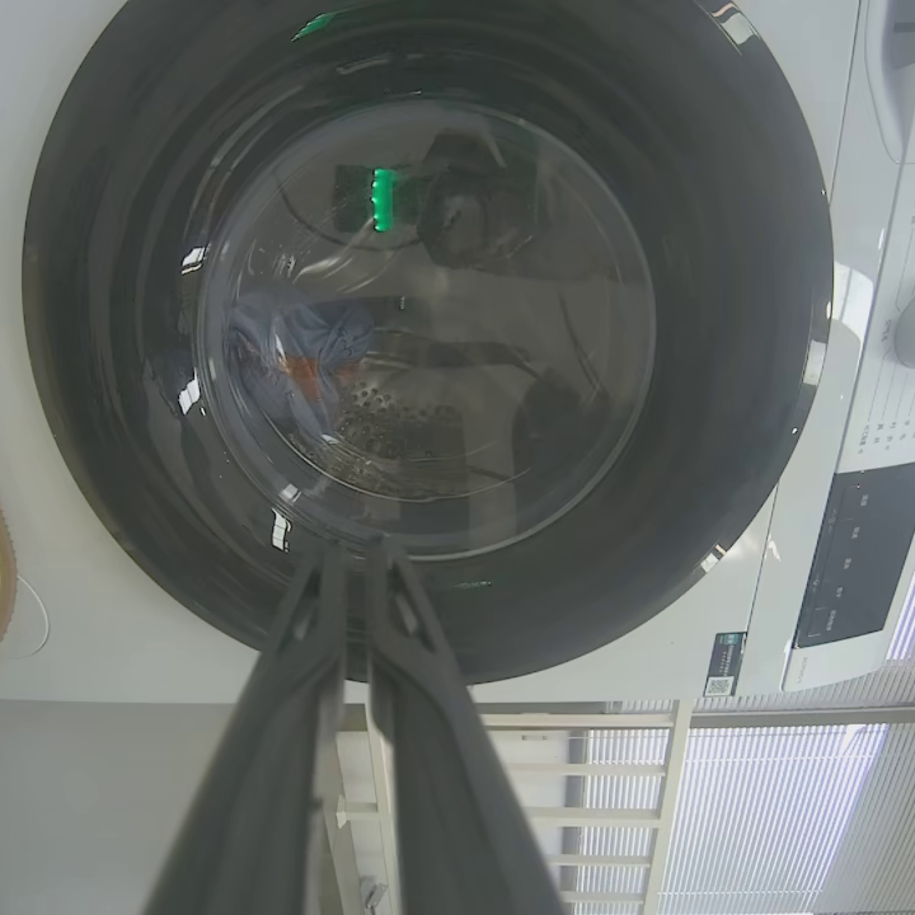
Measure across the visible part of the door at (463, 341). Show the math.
True size ≈ 46.9 cm
Edges: (28, 341), (808, 341)
Size in pixels = 808 - 28 = 780 px
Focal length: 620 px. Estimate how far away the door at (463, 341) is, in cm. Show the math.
Depth = focal length · true size / size in pixels = 620 · 46.9 / 780 = 37.3 cm
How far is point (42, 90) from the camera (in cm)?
35.8
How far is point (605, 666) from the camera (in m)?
0.505
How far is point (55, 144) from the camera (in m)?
0.343
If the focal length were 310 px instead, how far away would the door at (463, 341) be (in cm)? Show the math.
Depth = focal length · true size / size in pixels = 310 · 46.9 / 780 = 18.6 cm
